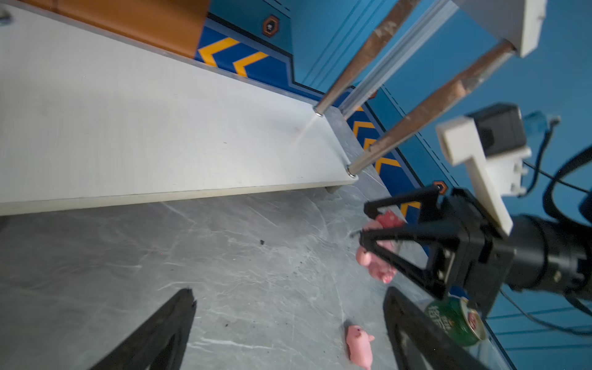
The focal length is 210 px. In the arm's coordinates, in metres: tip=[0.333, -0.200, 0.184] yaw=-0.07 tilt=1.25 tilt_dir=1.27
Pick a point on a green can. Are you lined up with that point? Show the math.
Green can: pixel (451, 315)
Going straight down, the gripper lands at: (183, 340)
Offset right in the image ≈ 0.354 m
Offset up in the image ≈ 0.038 m
Image right, in the arm's axes = (cos(yaw), sin(yaw)) = (cos(-0.07), sin(-0.07)) = (0.998, -0.070)
Image up, in the arm's axes = (-sin(yaw), cos(yaw)) = (0.070, 0.998)
Move = offset right * image right + offset up * image up = 0.354 * (0.998, -0.070) + 0.038 * (0.070, 0.998) = (0.356, 0.013) m
Target = tip + move = (0.333, -0.200) + (0.356, 0.013) = (0.689, -0.187) m
Length of the move = sqrt(0.356^2 + 0.013^2) = 0.356 m
Lined up (within 0.02 m)? 0.356 >= 0.02, so no
